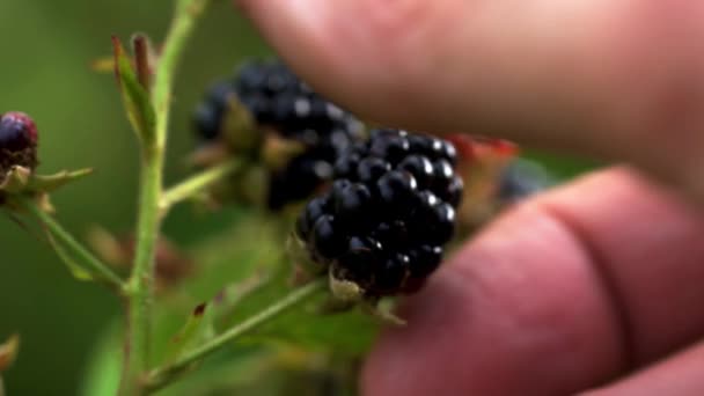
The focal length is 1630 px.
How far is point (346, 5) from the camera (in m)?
0.15
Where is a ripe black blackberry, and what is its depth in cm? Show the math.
Location: (280, 119)
Endpoints: (213, 86), (334, 160)
Span in the image = √((334 - 213)² + (160 - 86)²) = 142 px
True span ≈ 1.7 cm
Distance from the camera = focal length × true span / span in the image = 1630 × 1.7 / 142 = 19.5 cm
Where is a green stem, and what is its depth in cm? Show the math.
Location: (231, 335)
Endpoints: (147, 386), (325, 279)
Span in the image = √((325 - 147)² + (386 - 279)²) = 208 px
True span ≈ 2.2 cm
Distance from the camera = focal length × true span / span in the image = 1630 × 2.2 / 208 = 17.2 cm
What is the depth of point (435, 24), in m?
0.15
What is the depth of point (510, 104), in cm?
14.8
